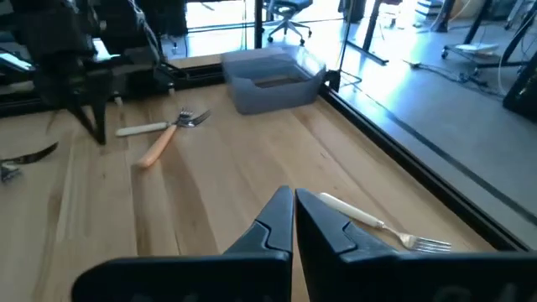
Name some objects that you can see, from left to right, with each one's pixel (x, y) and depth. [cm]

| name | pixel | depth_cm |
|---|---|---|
| orange-handled fork | [155, 151] | 43.8 |
| metal fork | [185, 114] | 53.8 |
| gray plastic bin | [261, 80] | 67.6 |
| metal fork | [412, 242] | 34.1 |

